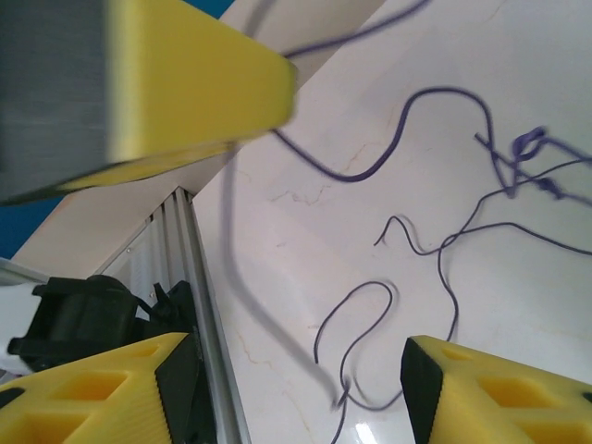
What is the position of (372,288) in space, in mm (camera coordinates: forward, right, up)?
(290, 62, -53)

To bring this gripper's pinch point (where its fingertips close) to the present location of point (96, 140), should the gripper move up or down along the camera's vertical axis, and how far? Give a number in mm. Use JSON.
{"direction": "up", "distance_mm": 50}

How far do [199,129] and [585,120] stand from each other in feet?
0.929

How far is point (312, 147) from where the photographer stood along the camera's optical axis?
43.2 cm

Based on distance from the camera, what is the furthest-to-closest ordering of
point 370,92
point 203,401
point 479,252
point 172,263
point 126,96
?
point 172,263, point 370,92, point 203,401, point 479,252, point 126,96

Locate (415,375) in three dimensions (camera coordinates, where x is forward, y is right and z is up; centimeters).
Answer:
(8.6, 2.9, -3.6)

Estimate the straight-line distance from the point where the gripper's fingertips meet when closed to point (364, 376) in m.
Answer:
0.188

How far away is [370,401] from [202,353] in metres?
0.196

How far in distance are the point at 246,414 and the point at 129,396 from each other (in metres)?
0.279

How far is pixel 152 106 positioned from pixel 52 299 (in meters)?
0.298

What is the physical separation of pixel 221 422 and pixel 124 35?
0.330m

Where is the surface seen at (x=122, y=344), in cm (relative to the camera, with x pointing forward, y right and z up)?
(30.2, -14.4, -10.3)

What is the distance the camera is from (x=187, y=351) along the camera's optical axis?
0.288 feet

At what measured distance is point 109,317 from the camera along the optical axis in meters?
0.303

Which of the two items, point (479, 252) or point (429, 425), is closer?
point (429, 425)

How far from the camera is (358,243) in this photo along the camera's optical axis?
1.049ft

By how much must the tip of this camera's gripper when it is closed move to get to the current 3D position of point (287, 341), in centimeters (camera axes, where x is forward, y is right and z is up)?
(22.3, -0.7, -7.1)

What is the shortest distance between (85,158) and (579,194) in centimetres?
27.1

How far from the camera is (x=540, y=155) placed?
0.255 meters

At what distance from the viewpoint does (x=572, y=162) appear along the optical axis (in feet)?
0.786

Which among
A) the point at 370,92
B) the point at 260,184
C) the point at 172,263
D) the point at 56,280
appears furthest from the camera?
the point at 172,263

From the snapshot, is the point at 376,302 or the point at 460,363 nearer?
the point at 460,363

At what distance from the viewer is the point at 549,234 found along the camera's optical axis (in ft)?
0.746

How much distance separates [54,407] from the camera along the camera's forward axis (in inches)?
2.33

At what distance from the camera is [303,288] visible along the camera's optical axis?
13.20 inches

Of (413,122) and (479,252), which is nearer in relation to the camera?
(479,252)

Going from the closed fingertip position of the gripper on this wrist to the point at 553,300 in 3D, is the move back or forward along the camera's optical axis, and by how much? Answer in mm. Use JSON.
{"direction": "forward", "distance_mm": 116}
